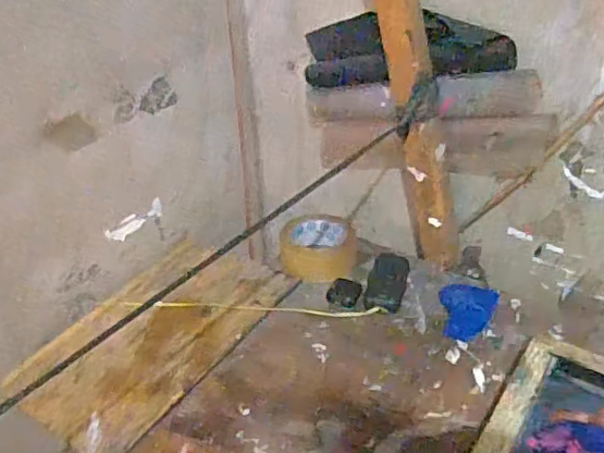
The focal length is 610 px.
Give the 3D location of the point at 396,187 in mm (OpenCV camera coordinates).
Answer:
(151, -61, 967)

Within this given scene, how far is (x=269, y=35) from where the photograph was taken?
3.093ft

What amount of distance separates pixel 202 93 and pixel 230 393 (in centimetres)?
46.4

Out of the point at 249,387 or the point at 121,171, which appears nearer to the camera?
the point at 249,387

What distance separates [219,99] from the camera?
0.97 m

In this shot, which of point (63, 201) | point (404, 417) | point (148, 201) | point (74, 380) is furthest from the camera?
point (148, 201)

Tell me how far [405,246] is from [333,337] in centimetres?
27.7

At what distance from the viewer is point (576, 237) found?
77.7 cm

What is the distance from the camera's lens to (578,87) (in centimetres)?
68.9

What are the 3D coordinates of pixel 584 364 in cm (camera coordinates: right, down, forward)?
(32.1, 15.6, 68.0)

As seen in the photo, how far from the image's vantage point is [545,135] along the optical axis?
73.4 centimetres

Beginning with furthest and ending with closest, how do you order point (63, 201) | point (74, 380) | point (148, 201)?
point (148, 201), point (63, 201), point (74, 380)

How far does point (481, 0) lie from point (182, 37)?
1.403ft

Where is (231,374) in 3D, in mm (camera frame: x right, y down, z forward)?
(-87, 181, 749)

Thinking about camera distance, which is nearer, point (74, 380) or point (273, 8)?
point (74, 380)

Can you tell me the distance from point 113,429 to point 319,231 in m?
0.39

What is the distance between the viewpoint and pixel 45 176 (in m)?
0.81

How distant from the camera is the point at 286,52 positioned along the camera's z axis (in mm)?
947

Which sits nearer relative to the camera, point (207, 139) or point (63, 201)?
point (63, 201)

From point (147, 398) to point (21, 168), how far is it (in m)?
0.33

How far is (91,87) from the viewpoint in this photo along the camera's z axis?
0.82m

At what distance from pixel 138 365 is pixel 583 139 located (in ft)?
1.99

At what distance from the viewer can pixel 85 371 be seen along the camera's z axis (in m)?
0.76
